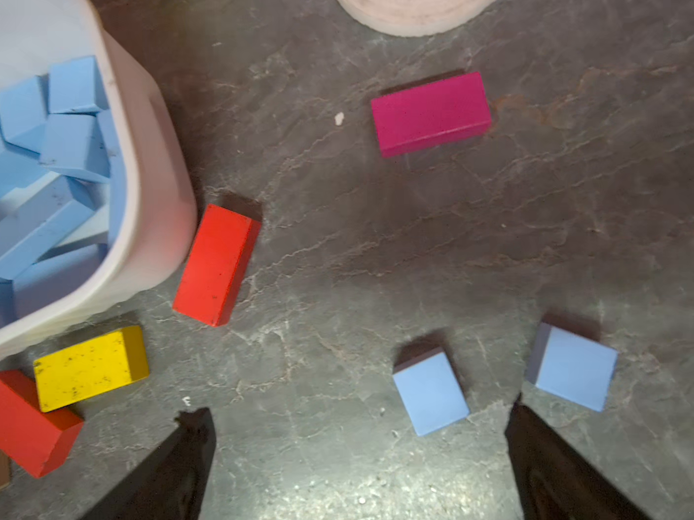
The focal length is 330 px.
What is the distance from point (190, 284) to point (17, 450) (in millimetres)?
136

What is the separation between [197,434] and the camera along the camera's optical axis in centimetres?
8.9

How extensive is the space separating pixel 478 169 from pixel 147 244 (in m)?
0.17

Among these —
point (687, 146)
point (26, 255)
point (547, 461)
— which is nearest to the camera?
point (547, 461)

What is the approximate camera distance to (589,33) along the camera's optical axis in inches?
6.93

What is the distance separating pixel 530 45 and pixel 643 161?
0.09 meters

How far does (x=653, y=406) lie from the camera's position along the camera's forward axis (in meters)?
0.16

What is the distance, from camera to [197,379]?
20.3 cm

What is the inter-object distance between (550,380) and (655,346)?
0.194 ft

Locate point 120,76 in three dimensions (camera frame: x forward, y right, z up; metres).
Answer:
(0.162, -0.111, 0.084)

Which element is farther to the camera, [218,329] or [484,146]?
[218,329]

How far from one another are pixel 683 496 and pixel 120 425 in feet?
0.99

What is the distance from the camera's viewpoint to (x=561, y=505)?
0.07 meters

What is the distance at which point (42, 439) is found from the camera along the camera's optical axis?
20.1 centimetres

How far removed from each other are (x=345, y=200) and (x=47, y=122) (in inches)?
6.96

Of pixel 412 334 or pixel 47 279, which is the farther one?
pixel 47 279

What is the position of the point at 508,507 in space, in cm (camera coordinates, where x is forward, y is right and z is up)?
(17.1, 8.2, -11.6)

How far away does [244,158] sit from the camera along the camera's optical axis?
20.7cm

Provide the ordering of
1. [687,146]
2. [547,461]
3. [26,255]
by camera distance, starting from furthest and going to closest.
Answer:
[26,255] > [687,146] > [547,461]

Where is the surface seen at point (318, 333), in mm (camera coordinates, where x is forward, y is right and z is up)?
(193, -16, -39)

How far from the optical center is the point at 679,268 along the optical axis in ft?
0.54

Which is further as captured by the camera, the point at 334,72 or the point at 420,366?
the point at 334,72

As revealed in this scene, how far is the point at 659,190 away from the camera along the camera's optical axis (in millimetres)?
166
